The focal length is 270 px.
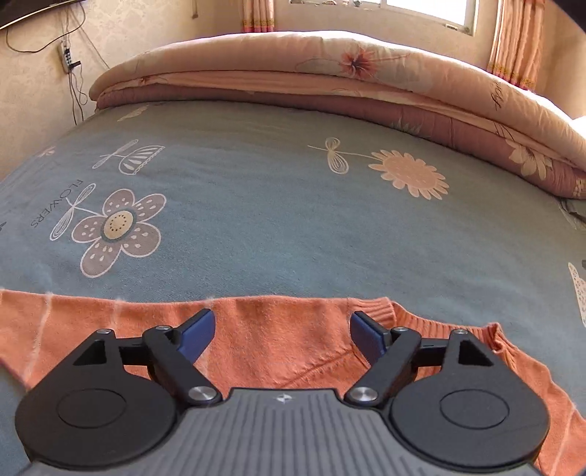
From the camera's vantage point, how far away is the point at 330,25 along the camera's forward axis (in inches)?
59.60

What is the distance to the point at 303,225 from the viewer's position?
0.333m

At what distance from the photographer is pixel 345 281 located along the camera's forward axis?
0.913ft

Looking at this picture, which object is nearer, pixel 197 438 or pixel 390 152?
pixel 197 438

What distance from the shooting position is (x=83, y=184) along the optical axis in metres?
0.416

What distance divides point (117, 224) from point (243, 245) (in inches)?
7.72

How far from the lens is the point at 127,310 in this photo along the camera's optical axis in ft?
0.794

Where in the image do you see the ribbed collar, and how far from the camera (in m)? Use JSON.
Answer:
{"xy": [439, 324], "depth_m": 0.240}

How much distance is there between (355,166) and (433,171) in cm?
15.7

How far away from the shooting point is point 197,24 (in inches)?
61.33

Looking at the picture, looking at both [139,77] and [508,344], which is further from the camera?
[139,77]

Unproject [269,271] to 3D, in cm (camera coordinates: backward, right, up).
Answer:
(-28.5, -1.5, -2.1)

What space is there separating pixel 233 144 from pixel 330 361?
1.372 feet

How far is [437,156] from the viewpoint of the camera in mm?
483

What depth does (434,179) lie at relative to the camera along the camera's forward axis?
41.7cm

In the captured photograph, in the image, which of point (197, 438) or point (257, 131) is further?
point (257, 131)

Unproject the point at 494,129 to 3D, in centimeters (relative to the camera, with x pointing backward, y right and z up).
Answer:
(-44.0, 48.7, 28.2)

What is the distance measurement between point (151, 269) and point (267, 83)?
544mm
